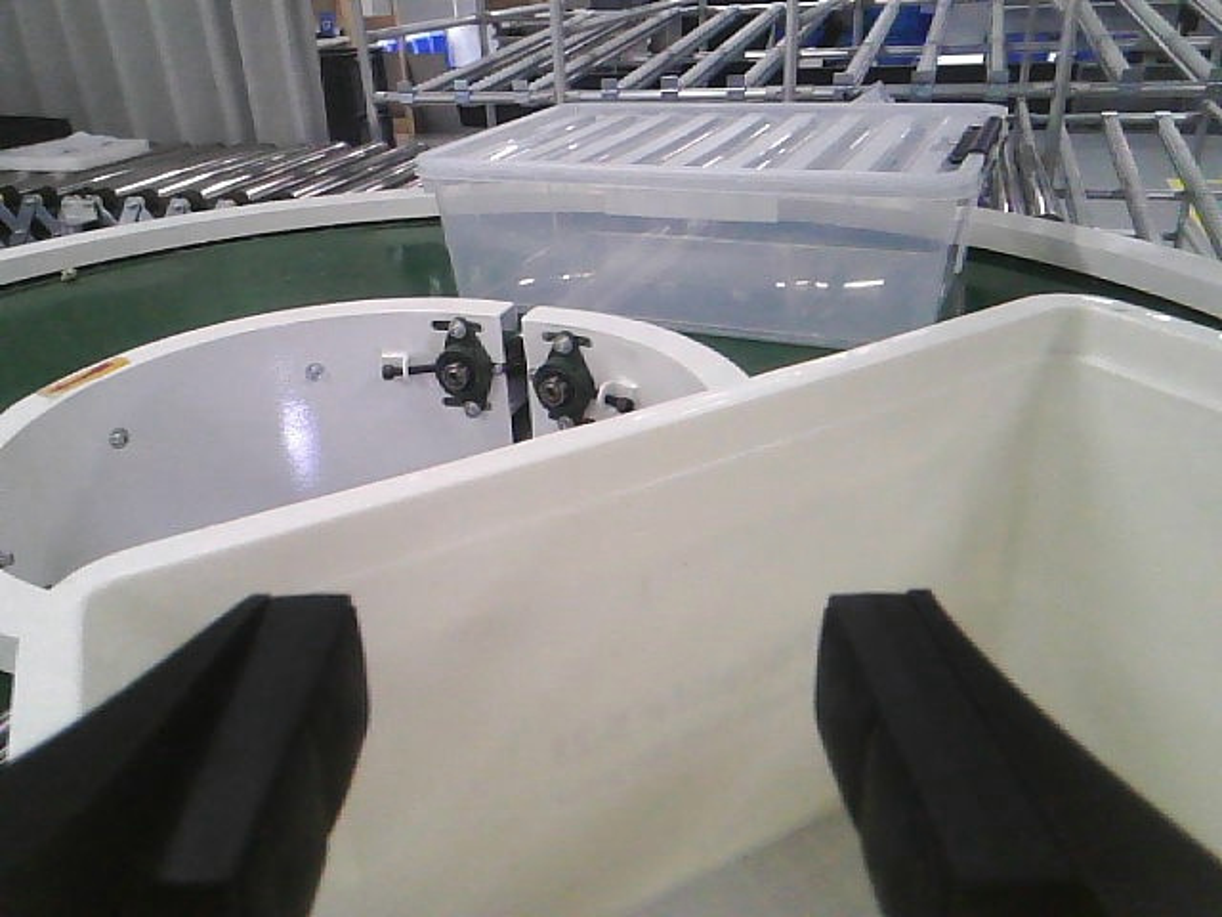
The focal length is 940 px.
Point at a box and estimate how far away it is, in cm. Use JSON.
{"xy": [804, 224], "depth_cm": 87.3}
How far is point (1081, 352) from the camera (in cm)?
38.1
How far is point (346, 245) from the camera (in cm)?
136.5
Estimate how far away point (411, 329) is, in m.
0.99
